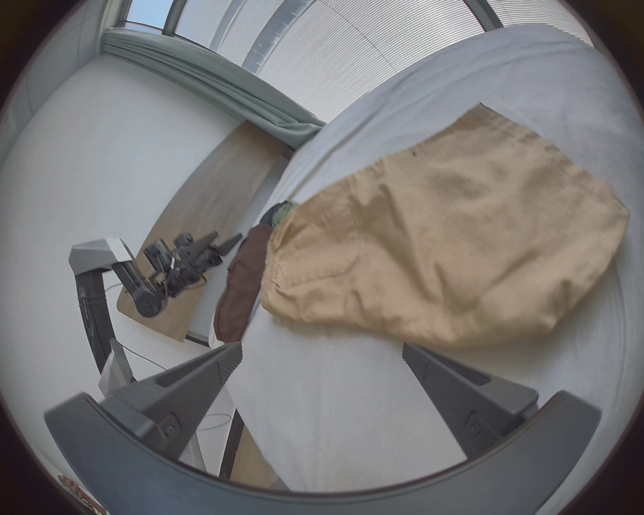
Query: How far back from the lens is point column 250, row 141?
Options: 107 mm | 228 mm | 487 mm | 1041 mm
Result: 1041 mm
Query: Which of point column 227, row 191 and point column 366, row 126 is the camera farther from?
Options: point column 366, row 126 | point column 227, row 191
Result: point column 227, row 191
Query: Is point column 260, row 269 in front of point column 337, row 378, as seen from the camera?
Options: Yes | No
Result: No
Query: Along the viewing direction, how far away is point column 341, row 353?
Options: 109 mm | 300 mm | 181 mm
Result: 181 mm
